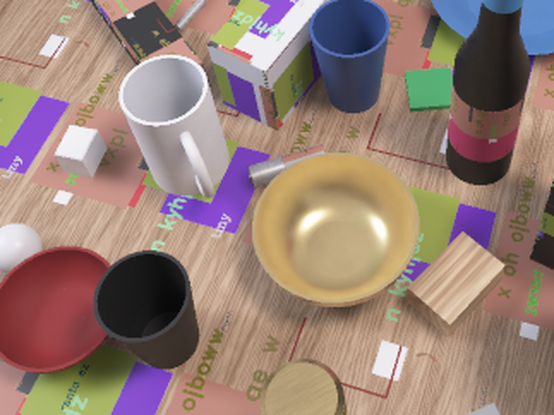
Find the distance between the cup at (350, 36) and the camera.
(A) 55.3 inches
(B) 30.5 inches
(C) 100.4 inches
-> B
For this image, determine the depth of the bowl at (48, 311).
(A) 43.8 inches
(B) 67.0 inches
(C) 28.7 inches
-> C
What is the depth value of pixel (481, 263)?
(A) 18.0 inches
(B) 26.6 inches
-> B
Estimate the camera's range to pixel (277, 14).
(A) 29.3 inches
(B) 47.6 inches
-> A
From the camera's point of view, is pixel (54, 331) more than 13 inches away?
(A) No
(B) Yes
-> B
